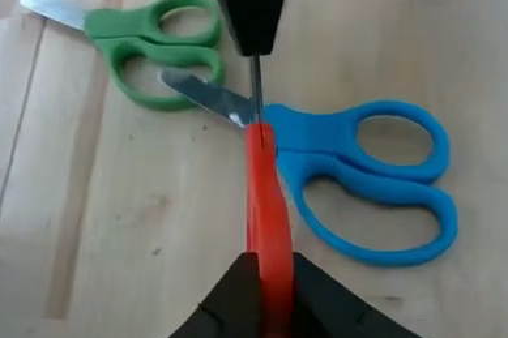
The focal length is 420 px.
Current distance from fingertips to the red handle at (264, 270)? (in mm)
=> 20
